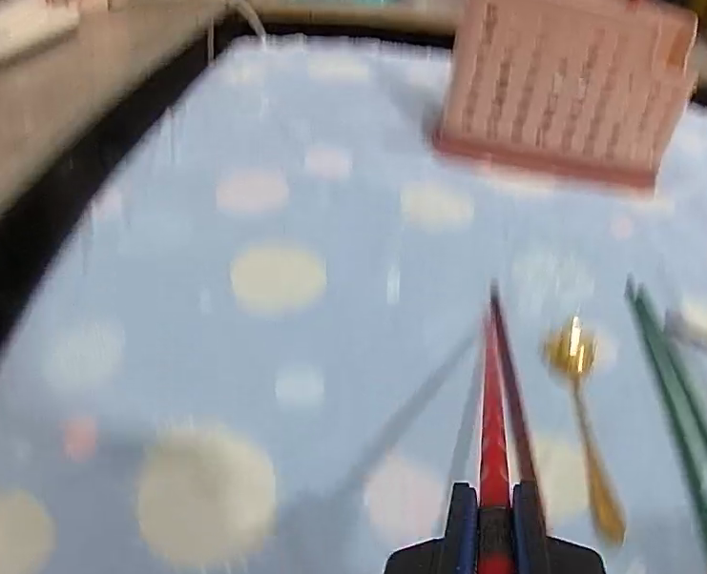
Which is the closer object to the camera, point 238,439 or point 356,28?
point 238,439

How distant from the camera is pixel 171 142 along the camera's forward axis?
439mm

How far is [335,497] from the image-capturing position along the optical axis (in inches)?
8.94

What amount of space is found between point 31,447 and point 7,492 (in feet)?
0.082

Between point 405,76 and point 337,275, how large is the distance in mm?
312

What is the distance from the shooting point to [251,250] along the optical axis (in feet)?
1.125

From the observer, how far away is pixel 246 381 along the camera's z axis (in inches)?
10.65

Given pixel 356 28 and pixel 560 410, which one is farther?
pixel 356 28

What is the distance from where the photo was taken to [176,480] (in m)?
0.230

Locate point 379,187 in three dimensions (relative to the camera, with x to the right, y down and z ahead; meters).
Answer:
(0.016, -0.068, 0.396)

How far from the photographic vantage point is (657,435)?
24.9 cm

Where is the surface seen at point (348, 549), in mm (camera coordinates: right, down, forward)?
(-5, 99, 209)

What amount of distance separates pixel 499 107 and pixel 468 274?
15.2 cm

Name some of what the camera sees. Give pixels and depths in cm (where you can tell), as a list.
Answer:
- bright red chopstick (490, 424)
- gold spoon (589, 434): 25.1 cm

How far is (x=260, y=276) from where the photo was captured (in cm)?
32.6

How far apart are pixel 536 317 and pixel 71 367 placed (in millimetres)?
250

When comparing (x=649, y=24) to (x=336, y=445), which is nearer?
(x=336, y=445)

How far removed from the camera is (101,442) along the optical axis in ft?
0.794
